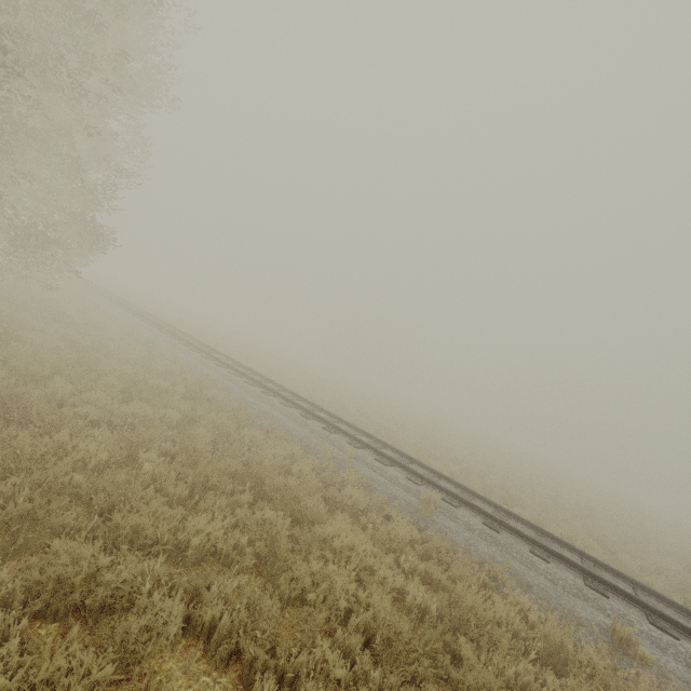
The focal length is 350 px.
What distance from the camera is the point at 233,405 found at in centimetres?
1101

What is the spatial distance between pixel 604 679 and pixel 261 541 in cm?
491

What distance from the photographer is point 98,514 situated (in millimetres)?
4289

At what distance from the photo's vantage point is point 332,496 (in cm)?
745

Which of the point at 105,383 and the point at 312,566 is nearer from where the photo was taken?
the point at 312,566

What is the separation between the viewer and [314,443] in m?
9.85

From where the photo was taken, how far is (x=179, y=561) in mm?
4344

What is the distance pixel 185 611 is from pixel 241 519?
6.45ft

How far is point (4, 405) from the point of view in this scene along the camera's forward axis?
5.32 m

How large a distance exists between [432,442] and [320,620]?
1835 centimetres

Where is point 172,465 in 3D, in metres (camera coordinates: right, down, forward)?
(-2.88, 2.00, 5.75)

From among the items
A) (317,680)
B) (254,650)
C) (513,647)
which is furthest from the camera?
(513,647)

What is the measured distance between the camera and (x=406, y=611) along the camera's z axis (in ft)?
16.4

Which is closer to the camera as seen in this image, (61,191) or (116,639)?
(116,639)

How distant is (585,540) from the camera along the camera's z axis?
11.5 metres

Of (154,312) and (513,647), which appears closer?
(513,647)

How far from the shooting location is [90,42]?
938 centimetres

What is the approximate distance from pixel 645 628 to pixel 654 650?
0.47 m

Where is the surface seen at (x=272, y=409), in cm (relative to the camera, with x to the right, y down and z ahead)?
(-252, 222, 1195)

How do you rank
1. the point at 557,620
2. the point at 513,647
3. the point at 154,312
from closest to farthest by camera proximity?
the point at 513,647 < the point at 557,620 < the point at 154,312
